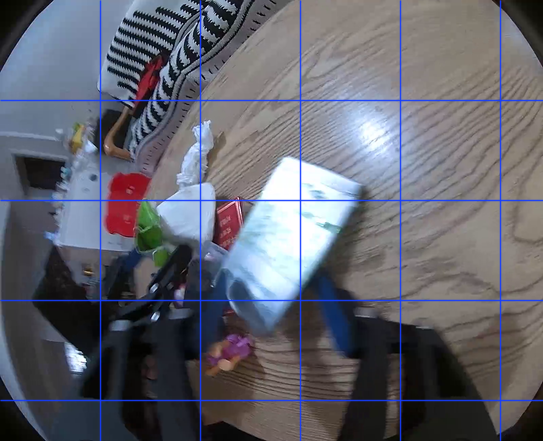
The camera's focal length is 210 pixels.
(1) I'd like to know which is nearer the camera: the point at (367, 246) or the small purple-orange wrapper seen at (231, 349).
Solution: The point at (367, 246)
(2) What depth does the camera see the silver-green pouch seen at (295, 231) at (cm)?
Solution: 11.3 centimetres
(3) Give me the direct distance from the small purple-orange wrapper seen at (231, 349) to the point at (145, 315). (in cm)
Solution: 7.4 centimetres
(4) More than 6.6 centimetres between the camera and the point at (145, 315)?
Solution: Yep
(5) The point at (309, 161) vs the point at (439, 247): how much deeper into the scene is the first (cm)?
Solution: 6.4 centimetres
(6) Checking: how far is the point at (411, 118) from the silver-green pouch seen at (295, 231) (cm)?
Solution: 9.9 centimetres
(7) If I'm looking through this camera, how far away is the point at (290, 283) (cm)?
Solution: 10.7 centimetres
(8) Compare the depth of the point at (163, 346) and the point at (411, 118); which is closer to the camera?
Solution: The point at (163, 346)
